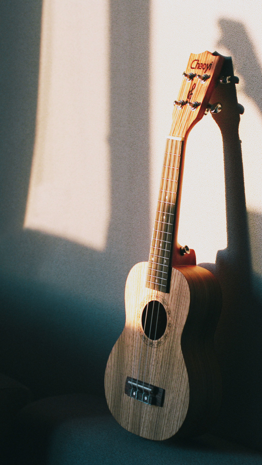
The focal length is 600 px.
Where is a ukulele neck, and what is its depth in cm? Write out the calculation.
Position in the image: (165, 216)
Edges: (157, 289), (175, 137)
Span in pixels = √((175 − 157)² + (289 − 137)²) = 153 px
True span ≈ 20.5 cm
Distance from the camera = focal length × true span ÷ span in pixels = 600 × 20.5 ÷ 153 = 80.4 cm
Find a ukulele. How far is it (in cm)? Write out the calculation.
Position in the image: (171, 300)
Edges: (157, 439), (194, 54)
Span in pixels = √((194 − 157)² + (439 − 54)²) = 387 px
True span ≈ 51.3 cm
Distance from the camera = focal length × true span ÷ span in pixels = 600 × 51.3 ÷ 387 = 79.5 cm
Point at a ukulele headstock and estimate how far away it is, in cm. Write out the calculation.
Position in the image: (195, 91)
Edges: (178, 136), (211, 53)
Span in pixels = √((211 − 178)² + (136 − 53)²) = 89 px
True span ≈ 11.8 cm
Distance from the camera = focal length × true span ÷ span in pixels = 600 × 11.8 ÷ 89 = 79.6 cm
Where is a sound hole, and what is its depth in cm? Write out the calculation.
Position in the image: (154, 320)
Edges: (154, 300), (154, 340)
Span in pixels = 340 − 300 = 40 px
True span ≈ 5.3 cm
Distance from the camera = focal length × true span ÷ span in pixels = 600 × 5.3 ÷ 40 = 79.5 cm
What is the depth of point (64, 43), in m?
1.057
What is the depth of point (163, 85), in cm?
91.6
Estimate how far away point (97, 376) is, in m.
1.034
